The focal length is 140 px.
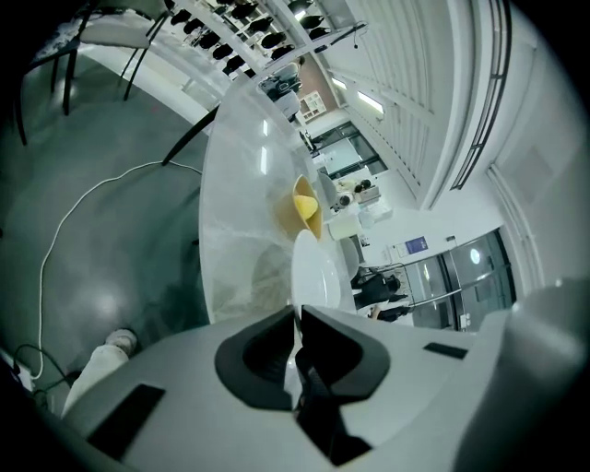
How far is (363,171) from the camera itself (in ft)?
9.984

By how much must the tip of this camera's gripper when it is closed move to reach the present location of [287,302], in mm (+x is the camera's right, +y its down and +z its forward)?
(-19, 43, 82)

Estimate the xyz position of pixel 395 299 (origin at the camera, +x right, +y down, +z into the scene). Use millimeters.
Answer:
(1887, 1155, 2136)

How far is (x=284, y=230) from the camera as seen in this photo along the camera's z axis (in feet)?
0.827

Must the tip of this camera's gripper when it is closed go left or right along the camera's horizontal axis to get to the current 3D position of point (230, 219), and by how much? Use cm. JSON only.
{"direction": "left", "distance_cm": 8.2}

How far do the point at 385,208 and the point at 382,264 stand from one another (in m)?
1.175

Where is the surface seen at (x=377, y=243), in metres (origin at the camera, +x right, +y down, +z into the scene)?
(1.806, 0.141, 2.777)

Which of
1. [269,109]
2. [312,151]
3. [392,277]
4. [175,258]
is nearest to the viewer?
[269,109]

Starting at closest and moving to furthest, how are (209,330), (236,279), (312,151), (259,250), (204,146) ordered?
(209,330) < (236,279) < (259,250) < (204,146) < (312,151)

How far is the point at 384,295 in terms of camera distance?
156.7 cm

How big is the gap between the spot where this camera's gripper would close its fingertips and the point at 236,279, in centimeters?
7.4

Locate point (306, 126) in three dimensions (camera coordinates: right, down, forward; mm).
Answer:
(463, -4379, 4633)

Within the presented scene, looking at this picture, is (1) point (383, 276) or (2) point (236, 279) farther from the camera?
(1) point (383, 276)

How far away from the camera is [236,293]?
129 mm

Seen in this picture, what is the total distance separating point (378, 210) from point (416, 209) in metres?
0.978

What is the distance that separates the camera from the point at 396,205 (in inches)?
109.34

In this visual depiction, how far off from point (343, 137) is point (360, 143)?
2.189 feet

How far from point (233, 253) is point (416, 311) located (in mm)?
3648

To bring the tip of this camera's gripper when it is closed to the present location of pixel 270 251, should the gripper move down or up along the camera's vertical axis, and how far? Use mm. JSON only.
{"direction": "up", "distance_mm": 33}

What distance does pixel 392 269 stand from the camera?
2492 mm

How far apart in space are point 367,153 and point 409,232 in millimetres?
2918

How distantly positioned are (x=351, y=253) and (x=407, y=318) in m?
2.986

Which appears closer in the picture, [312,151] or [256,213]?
[256,213]

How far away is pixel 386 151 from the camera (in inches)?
126.62

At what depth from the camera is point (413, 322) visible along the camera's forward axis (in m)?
2.124

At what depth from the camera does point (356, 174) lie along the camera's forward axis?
3.103m

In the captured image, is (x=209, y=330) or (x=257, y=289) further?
(x=257, y=289)
